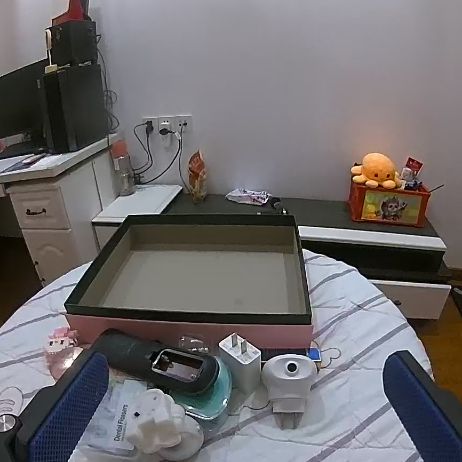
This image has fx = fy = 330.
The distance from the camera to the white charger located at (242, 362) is 11.4 inches.
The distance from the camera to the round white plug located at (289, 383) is 10.7 inches.
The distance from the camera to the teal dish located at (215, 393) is 10.8 inches.
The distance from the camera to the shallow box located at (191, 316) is 13.0 inches.
